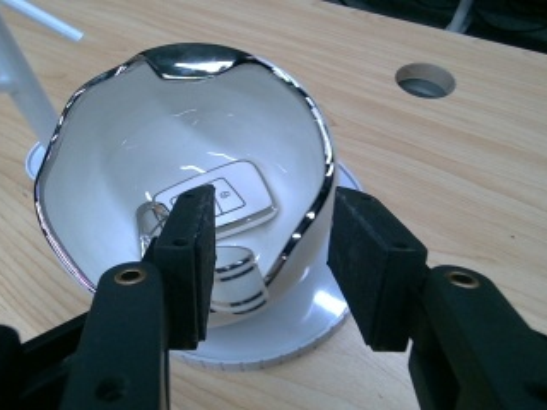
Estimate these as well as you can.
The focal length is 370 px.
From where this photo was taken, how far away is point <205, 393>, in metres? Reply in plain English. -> From where the picture was taken, point <205, 393> is about 0.188 m away.
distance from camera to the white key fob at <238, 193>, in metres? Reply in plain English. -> Seen from the camera, the white key fob at <238, 193> lies at a depth of 0.209 m.
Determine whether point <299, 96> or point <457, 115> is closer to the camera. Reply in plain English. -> Of point <299, 96> and point <457, 115>, the camera is closer to point <299, 96>.
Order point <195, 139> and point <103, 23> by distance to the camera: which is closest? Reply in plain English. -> Of point <195, 139> and point <103, 23>, the shallower in depth is point <195, 139>.
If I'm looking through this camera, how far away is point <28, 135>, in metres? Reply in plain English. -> Along the camera's viewing axis, point <28, 135> is 0.297 m out.
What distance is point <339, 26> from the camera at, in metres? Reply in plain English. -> The estimated depth of point <339, 26> from the camera is 0.386 m.
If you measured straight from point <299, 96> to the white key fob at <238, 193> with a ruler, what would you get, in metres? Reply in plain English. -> Going straight from point <299, 96> to the white key fob at <238, 193> covers 0.071 m.
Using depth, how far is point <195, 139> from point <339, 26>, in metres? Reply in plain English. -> The Euclidean distance from point <195, 139> to point <339, 26> measures 0.252 m.
